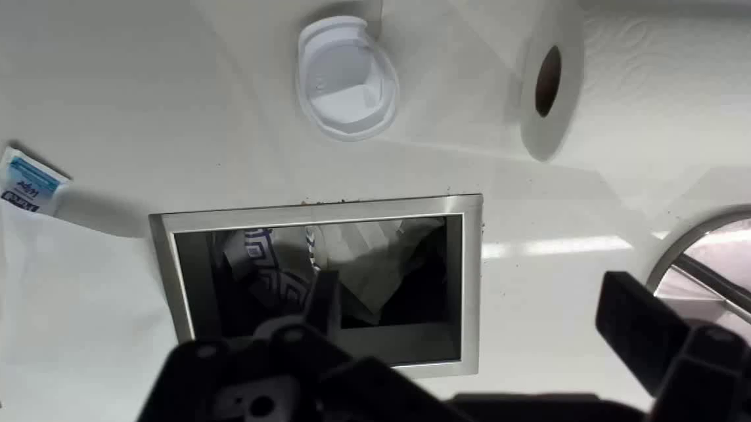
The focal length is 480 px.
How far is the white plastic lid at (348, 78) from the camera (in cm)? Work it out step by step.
True size ≈ 7.6 cm
Opposite edges: (297, 78), (397, 78)
Size in pixels = 397 - 297 = 100 px
Distance = focal length * true size / size in pixels = 480 * 7.6 / 100 = 36.5 cm
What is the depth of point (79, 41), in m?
0.362
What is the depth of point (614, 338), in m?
0.149
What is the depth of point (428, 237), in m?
0.549
